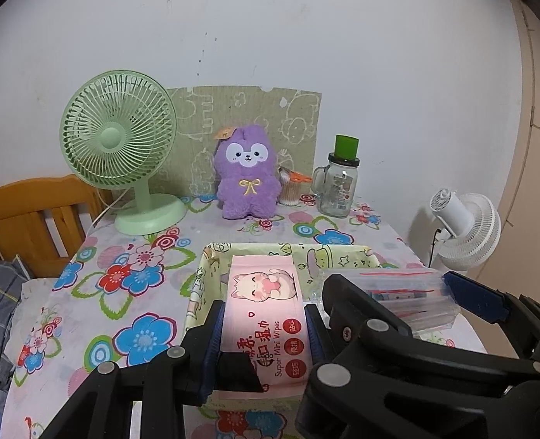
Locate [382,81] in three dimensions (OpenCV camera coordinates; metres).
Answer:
(0.311, -0.394, 0.532)

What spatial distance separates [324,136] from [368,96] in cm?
17.8

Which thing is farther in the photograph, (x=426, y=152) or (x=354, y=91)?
(x=426, y=152)

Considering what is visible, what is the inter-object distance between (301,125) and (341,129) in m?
0.114

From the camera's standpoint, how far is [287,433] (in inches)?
6.13

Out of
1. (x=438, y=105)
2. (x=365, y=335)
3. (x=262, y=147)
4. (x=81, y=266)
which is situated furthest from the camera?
(x=438, y=105)

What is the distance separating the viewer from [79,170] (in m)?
0.316

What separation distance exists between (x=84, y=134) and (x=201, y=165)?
12.65 inches

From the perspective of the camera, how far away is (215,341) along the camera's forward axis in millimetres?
84

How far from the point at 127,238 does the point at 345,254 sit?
40.5cm

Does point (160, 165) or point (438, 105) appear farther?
point (438, 105)

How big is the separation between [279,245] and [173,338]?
0.169m

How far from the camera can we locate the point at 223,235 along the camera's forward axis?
450 millimetres

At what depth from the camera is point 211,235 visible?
0.447 meters

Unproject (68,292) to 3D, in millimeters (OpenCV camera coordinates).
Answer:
(-332, 109, 273)

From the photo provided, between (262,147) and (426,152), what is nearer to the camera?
(262,147)

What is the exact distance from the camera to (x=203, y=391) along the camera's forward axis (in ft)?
0.192

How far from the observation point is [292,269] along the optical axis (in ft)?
0.454

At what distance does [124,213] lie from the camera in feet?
1.528

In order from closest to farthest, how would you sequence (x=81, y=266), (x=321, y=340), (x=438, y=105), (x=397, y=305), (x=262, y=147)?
(x=321, y=340), (x=397, y=305), (x=81, y=266), (x=262, y=147), (x=438, y=105)

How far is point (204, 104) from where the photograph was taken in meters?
0.508

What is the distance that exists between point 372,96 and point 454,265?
57.4 centimetres

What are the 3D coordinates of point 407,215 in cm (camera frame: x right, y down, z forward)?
(49.6, -2.7, 76.4)
